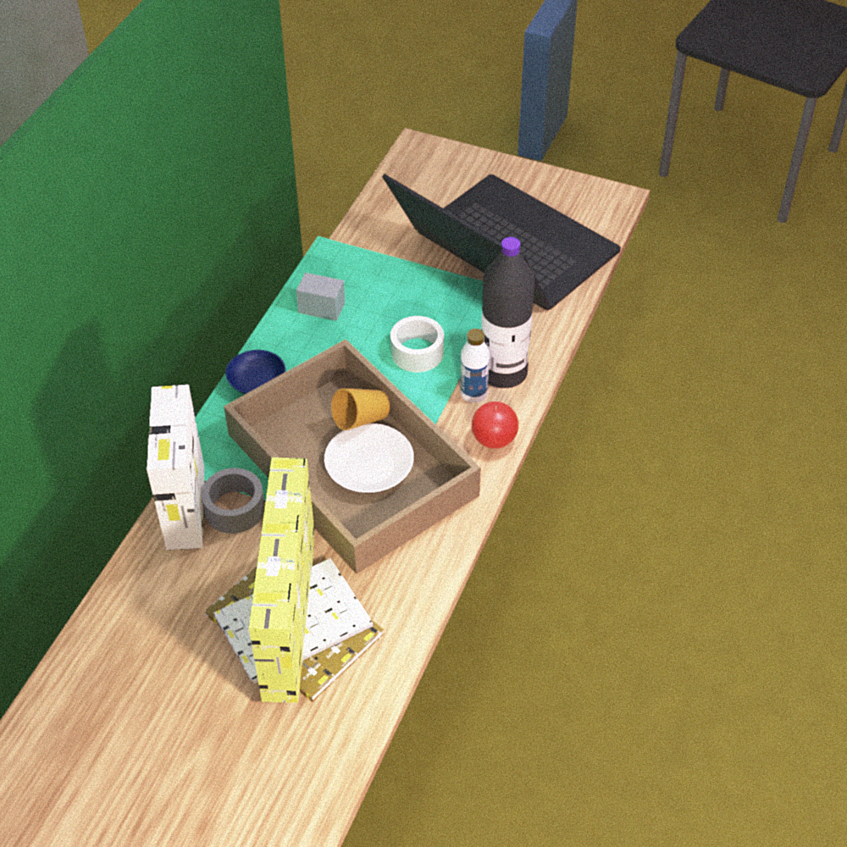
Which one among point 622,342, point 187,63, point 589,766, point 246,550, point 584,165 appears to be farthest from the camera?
point 584,165

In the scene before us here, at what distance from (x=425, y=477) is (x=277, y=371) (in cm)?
36.3

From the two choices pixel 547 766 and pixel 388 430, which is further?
pixel 547 766

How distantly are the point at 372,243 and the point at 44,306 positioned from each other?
0.685 metres

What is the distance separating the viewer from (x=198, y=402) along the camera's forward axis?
317.3 centimetres

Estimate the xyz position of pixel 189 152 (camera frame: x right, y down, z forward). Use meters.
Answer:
(-0.461, -0.534, 2.782)

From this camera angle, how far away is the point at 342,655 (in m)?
2.180

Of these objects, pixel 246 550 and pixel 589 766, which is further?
pixel 589 766

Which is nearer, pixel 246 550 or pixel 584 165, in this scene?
pixel 246 550

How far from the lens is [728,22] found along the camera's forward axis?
3921 mm

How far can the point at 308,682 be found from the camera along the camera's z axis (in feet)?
7.051

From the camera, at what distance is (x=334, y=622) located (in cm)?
220.6

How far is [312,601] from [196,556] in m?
0.225

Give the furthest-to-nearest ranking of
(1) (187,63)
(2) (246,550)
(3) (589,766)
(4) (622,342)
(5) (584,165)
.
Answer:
(5) (584,165)
(4) (622,342)
(3) (589,766)
(1) (187,63)
(2) (246,550)

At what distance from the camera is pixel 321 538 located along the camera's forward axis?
234.4cm

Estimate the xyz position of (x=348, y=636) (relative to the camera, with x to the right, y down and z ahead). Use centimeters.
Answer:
(-11.7, 33.1, 219.8)

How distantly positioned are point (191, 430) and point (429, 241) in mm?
758

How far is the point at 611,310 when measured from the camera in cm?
383.4

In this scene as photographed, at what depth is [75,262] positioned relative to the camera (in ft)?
8.209

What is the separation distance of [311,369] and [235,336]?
0.794 metres

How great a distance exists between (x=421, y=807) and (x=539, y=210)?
1.241 meters

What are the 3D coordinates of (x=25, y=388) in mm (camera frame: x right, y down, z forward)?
(-694, -61, 2468)

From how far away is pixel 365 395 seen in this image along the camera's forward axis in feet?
7.985
